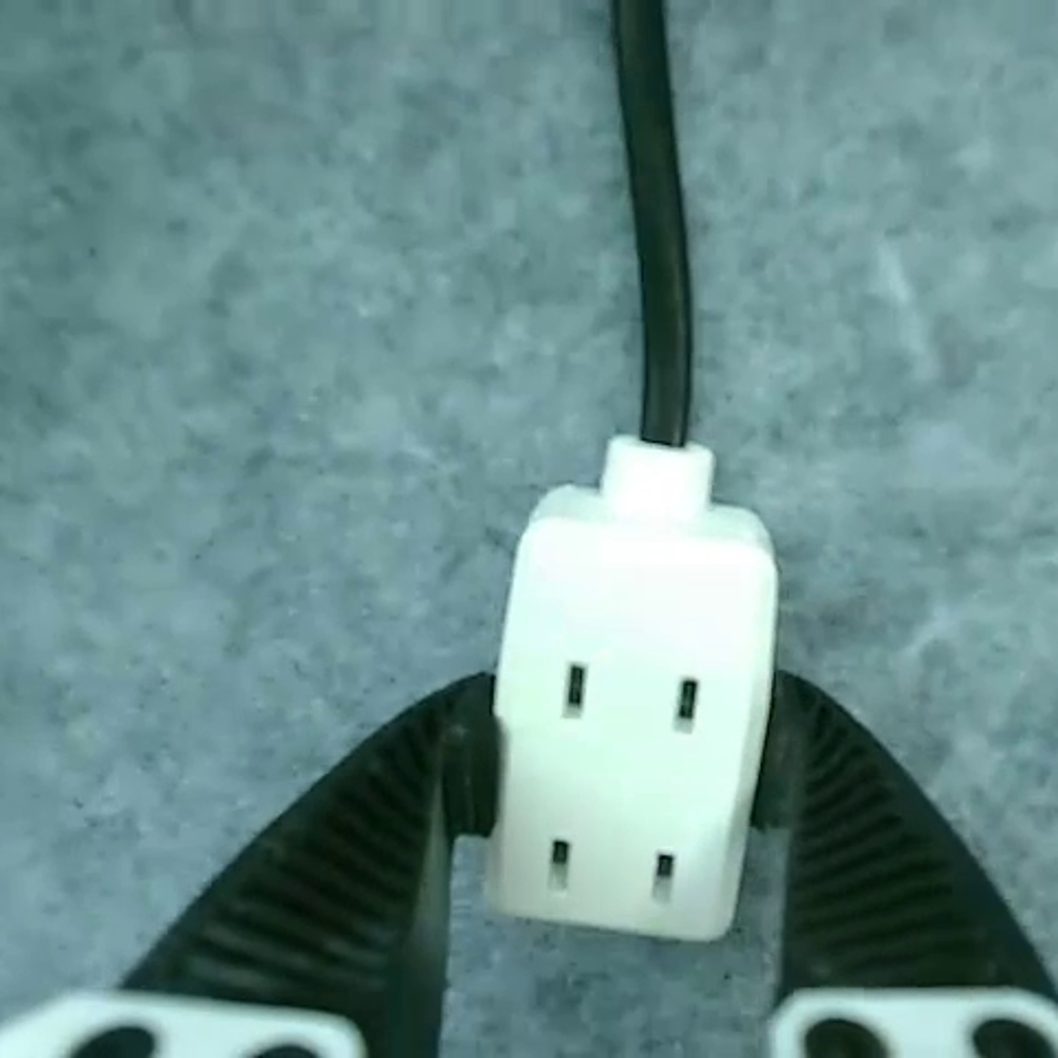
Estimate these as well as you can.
Q: teleop here, will the white outlet socket block fit between the pads at 71 mm open? (Y/N)
A: Y
Q: The length of the white outlet socket block is what? Answer in a sentence.
A: Physically, the white outlet socket block is about 56 mm in length.
